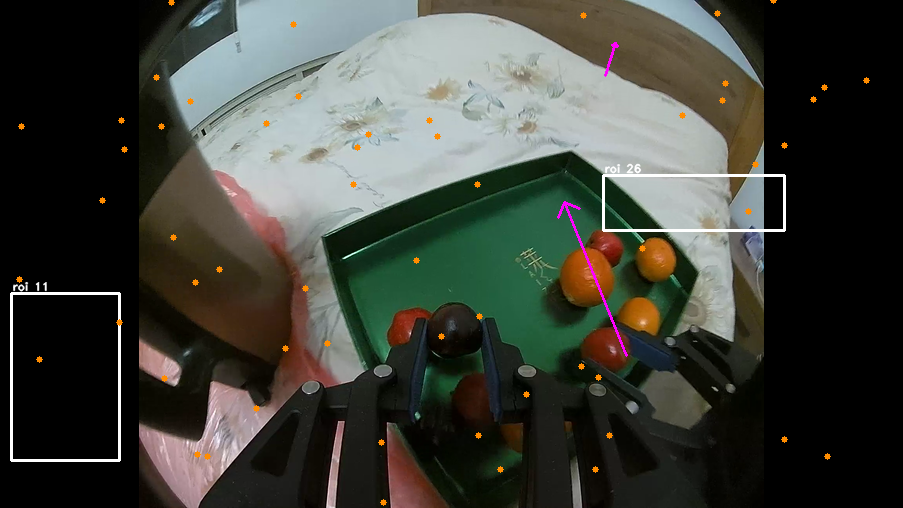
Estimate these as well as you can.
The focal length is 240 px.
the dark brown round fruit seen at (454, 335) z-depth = 106 mm
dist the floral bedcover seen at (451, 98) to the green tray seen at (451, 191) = 308 mm
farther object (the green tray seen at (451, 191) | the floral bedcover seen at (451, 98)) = the floral bedcover
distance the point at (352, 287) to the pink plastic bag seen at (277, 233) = 118 mm
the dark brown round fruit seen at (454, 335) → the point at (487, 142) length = 275 mm
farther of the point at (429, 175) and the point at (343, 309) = the point at (429, 175)
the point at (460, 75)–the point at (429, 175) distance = 347 mm
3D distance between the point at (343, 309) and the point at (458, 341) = 77 mm
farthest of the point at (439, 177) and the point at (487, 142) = the point at (487, 142)
